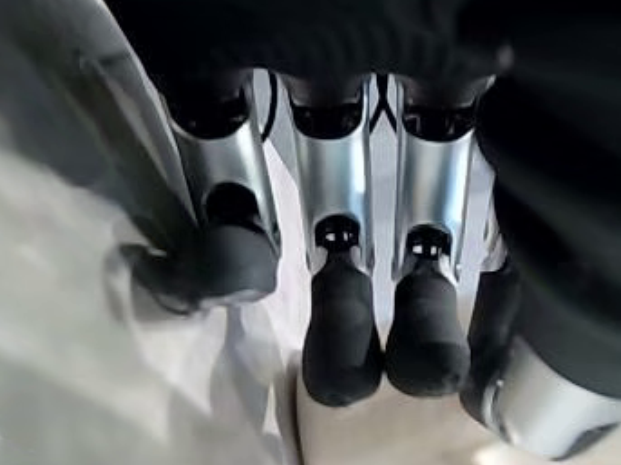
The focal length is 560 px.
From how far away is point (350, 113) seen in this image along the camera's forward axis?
0.411 ft

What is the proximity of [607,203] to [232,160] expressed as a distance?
0.272 ft

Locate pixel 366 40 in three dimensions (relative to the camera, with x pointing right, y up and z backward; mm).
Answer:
(8, 25, -80)

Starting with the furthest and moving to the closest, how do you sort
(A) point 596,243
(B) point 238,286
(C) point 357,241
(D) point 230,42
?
(C) point 357,241 → (B) point 238,286 → (D) point 230,42 → (A) point 596,243

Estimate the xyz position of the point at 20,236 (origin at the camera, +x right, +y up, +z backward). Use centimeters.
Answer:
(-3.9, -0.1, -8.5)

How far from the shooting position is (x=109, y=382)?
0.092m

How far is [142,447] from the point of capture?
9.3cm

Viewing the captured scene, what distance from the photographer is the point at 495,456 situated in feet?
0.435

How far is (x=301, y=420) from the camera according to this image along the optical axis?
167 mm

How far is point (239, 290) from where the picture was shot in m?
0.118

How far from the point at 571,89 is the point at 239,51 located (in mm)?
49

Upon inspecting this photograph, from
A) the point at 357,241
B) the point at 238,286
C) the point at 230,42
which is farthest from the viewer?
the point at 357,241

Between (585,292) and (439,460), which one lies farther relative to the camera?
(439,460)

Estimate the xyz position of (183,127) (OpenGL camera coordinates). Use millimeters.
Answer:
(-24, 19, -120)

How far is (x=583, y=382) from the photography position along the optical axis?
0.256ft

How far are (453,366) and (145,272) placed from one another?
6.5 centimetres

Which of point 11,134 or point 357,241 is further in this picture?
point 357,241

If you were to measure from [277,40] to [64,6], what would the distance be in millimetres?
56

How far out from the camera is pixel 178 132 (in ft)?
0.401

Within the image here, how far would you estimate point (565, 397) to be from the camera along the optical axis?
84 millimetres

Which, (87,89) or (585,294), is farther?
(87,89)

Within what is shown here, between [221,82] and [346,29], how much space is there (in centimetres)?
3.5

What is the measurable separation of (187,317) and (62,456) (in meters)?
0.044
